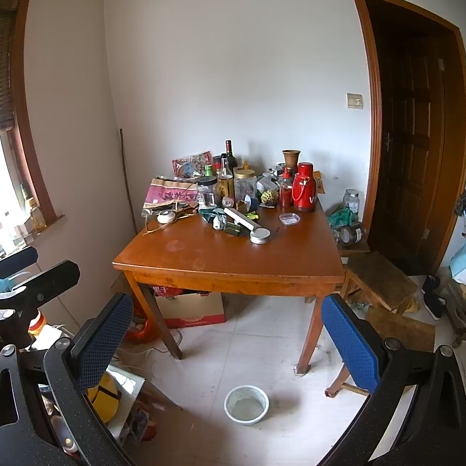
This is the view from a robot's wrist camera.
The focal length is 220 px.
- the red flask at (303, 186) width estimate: 10.1 centimetres
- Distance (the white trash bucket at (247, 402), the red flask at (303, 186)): 103.2 centimetres
